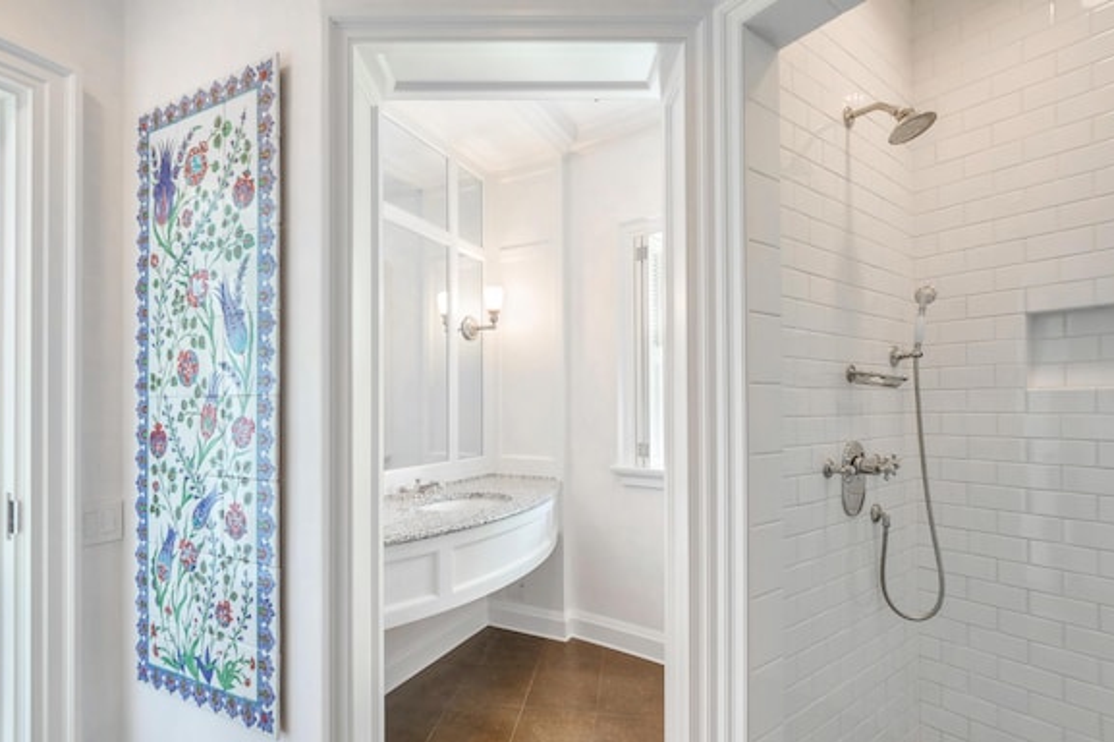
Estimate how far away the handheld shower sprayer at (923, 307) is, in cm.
175.8
